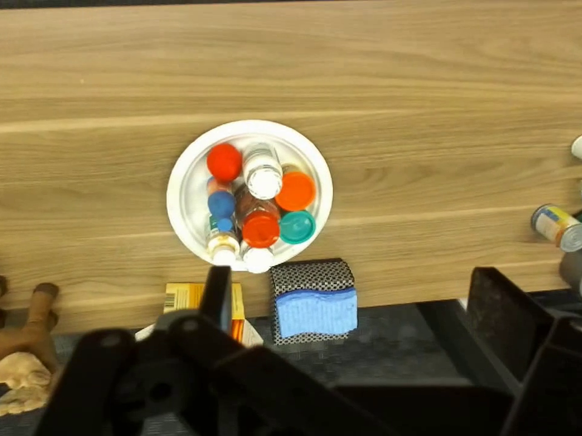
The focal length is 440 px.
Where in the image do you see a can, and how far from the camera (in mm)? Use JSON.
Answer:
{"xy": [561, 226], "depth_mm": 646}

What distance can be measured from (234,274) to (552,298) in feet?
1.86

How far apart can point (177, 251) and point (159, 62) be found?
10.13 inches

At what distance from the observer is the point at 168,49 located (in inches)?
19.60

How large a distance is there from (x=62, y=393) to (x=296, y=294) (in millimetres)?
526

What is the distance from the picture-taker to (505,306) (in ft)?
0.46

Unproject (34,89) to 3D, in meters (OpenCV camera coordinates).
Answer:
(-0.292, -0.147, 0.493)

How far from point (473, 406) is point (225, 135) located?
0.48 m

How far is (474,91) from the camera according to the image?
0.58 metres

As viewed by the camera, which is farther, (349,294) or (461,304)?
(461,304)

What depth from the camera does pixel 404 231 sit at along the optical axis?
676mm

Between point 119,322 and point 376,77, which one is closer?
point 376,77

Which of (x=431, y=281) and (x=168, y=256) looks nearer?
(x=168, y=256)

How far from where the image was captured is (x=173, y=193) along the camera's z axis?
560 millimetres

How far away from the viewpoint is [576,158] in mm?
660

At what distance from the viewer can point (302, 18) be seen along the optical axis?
506 millimetres

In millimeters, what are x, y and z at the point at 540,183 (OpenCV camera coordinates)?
(364, -50, 672)

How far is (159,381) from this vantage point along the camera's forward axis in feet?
0.36
